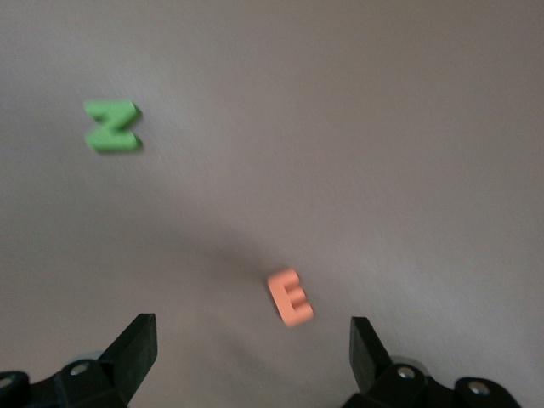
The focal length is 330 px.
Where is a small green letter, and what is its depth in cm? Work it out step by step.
Pixel: (114, 115)
Opposite edges: (111, 99), (113, 150)
Size in the image = sqrt((113 - 111)^2 + (150 - 99)^2) = 51 px
Actual size: about 3.2 cm
Depth = focal length * actual size / size in the image = 330 * 3.2 / 51 = 20.7 cm
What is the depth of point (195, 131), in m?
0.216
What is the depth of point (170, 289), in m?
0.213
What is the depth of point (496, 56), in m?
0.230
